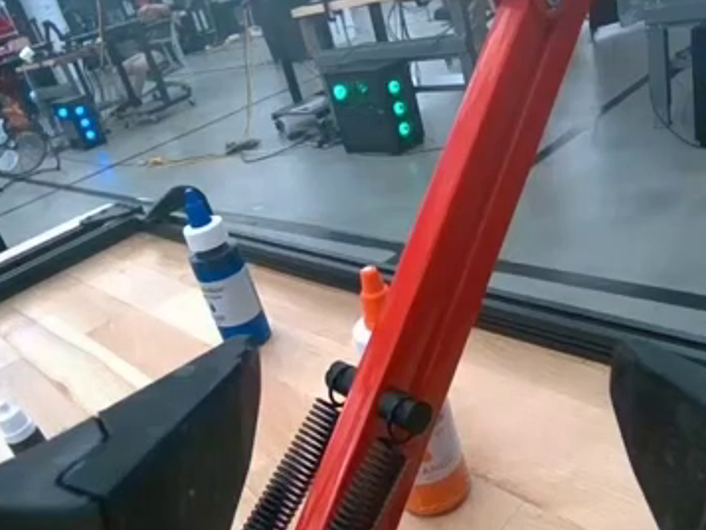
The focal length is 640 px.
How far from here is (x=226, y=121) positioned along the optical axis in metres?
4.29

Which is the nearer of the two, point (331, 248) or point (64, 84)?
point (331, 248)

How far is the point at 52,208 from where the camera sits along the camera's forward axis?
3.45 meters

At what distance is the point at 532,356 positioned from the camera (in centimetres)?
36.4

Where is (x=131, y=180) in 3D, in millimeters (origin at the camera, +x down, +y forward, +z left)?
(-505, 3922, 1326)

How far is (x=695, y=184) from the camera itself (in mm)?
2364

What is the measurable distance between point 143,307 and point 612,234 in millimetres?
1968

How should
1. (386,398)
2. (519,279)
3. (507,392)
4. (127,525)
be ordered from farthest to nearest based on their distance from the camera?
1. (519,279)
2. (507,392)
3. (386,398)
4. (127,525)

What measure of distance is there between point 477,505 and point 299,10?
3.41 m

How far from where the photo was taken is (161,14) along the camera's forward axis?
4.17 metres

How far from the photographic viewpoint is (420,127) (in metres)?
3.56

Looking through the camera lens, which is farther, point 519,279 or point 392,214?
point 392,214

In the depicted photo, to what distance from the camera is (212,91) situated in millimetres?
4366

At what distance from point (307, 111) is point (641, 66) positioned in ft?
6.67

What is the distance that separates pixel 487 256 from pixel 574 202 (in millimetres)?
2539

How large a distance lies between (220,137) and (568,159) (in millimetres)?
2277

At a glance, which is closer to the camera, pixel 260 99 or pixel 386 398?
pixel 386 398

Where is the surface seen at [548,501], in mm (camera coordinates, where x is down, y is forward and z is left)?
(103, 273, -85)

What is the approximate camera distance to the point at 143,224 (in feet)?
2.49

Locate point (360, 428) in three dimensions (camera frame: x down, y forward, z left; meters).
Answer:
(0.030, 0.117, -0.002)

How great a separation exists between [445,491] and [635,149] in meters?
2.87

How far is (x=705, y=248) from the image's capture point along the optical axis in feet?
6.49

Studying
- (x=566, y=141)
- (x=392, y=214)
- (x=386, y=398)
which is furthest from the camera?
(x=566, y=141)
